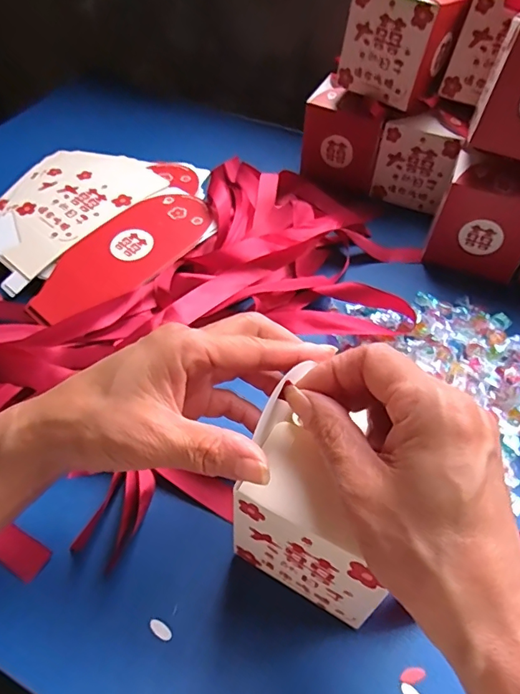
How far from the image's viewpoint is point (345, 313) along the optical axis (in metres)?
0.414

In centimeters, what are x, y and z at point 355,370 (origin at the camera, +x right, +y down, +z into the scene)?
(4.0, 1.0, 20.0)

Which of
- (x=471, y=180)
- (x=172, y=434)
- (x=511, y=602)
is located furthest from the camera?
(x=471, y=180)

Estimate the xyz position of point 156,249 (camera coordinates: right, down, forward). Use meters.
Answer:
(-0.088, -0.082, 0.405)

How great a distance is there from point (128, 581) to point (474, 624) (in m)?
0.190

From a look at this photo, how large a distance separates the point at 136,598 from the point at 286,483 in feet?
0.390

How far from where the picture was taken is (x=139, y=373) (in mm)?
208

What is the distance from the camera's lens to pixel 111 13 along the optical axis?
2.055 feet

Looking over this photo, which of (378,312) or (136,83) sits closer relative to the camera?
(378,312)

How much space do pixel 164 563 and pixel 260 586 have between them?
0.057m

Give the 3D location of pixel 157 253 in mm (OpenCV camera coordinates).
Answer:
(-86, -79, 403)

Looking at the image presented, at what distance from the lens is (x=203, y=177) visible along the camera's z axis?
478 mm

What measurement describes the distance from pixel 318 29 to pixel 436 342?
0.409 metres

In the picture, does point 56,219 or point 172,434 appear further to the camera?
point 56,219

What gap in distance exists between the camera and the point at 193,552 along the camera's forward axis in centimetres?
28.6

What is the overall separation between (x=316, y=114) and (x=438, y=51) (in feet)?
0.401

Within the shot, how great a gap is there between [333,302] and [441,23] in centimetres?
25.3

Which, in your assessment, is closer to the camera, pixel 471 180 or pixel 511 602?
pixel 511 602

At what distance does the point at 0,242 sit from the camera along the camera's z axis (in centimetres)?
41.2

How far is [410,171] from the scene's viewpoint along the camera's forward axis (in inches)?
19.31

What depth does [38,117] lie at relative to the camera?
0.583 m

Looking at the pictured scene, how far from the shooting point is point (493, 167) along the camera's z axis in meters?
0.401

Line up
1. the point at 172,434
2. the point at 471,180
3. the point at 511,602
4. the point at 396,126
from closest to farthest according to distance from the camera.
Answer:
the point at 511,602 < the point at 172,434 < the point at 471,180 < the point at 396,126
